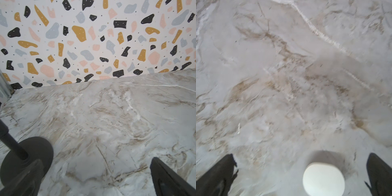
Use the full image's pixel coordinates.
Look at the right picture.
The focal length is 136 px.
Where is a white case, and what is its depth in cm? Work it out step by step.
Location: (323, 180)
Edges: (302, 177), (345, 185)
Apparent size = √((345 - 302)² + (185 - 177)²) = 44 px
Real size ≈ 6.0 cm
Distance = focal length · real size / apparent size = 136 · 6.0 / 44 = 18.5 cm
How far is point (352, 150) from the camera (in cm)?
22.2
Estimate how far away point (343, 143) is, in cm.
22.7
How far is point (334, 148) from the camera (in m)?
0.225
